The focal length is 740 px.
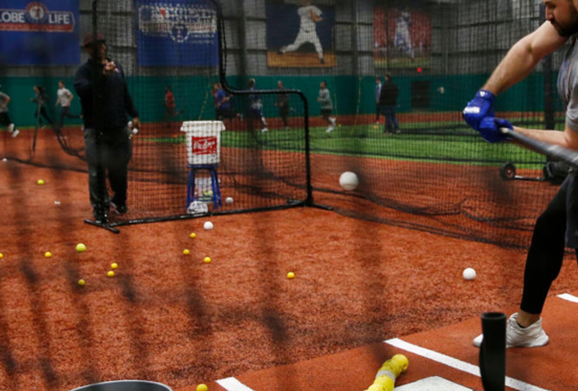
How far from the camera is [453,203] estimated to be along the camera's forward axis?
8.81 metres

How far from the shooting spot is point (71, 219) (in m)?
8.72

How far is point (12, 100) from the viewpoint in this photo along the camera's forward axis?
18.8m

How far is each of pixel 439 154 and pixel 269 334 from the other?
35.4 feet

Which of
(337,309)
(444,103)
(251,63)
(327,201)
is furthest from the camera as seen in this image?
(251,63)

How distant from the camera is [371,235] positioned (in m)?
7.16

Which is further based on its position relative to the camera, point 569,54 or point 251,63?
point 251,63

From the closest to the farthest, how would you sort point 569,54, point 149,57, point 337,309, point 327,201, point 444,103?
point 569,54, point 337,309, point 327,201, point 149,57, point 444,103

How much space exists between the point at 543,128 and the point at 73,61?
42.4 feet

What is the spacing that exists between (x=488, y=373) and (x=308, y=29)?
67.5 feet

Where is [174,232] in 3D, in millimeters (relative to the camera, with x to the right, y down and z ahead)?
(-1156, 373, 7716)

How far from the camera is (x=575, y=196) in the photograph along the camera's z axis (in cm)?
297

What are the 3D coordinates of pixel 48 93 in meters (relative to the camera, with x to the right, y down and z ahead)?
(-3.98, -1.71, 12.64)

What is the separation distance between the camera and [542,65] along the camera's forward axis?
1346 centimetres

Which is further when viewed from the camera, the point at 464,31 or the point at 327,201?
the point at 464,31

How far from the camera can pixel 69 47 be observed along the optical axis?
1871 centimetres

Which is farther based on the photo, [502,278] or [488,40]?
[488,40]

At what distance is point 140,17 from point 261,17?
10.1m

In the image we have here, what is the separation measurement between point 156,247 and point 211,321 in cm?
249

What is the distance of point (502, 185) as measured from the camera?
10.2 m

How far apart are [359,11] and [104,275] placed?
19.6 m

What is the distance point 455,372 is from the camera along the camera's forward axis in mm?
3526

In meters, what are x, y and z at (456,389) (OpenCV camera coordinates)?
(0.74, 0.86, 3.29)
